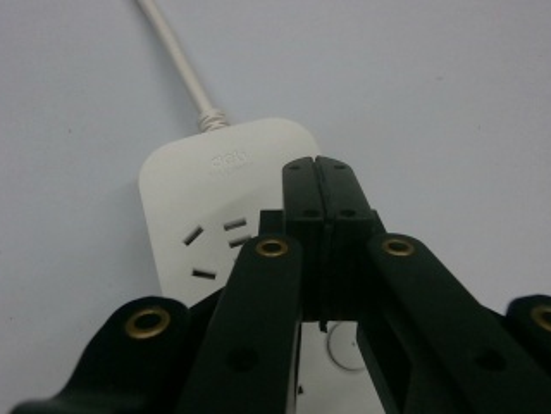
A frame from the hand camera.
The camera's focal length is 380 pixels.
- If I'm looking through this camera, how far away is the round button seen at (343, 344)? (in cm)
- About 11.7 cm.
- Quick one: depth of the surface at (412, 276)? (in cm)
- It's about 6.7 cm away.
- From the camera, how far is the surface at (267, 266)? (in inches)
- The surface at (267, 266) sits about 2.8 in away.
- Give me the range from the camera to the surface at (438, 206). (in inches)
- 6.8 in.
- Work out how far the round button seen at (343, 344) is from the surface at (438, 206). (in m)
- Best guess: 0.088 m.
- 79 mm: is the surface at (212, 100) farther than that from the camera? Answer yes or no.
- Yes
